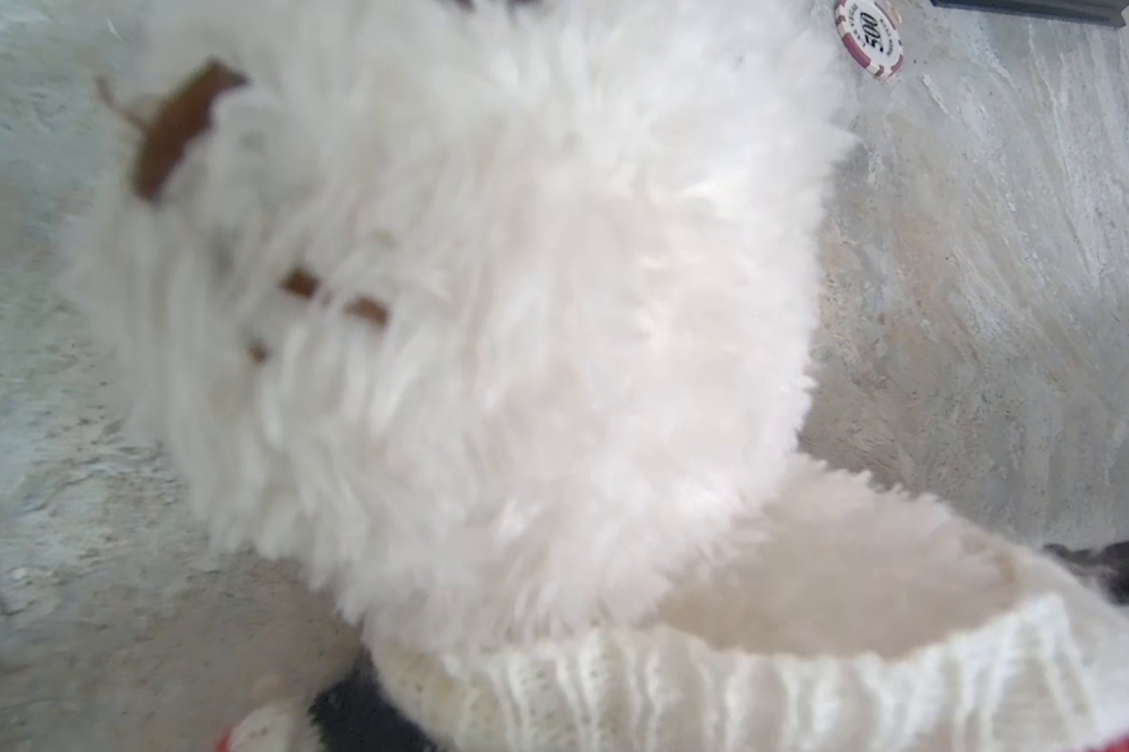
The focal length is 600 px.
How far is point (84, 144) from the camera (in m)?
0.128
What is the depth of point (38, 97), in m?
0.126
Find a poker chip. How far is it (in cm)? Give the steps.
Pixel: (864, 22)
Edges: (837, 2), (900, 66)
Apparent size = √((900 - 837)² + (66 - 2)²) = 90 px
True size ≈ 4.0 cm
Depth = focal length · true size / apparent size = 600 · 4.0 / 90 = 26.7 cm
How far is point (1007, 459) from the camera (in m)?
0.248
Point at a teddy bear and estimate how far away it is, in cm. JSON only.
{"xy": [446, 277], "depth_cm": 6.5}
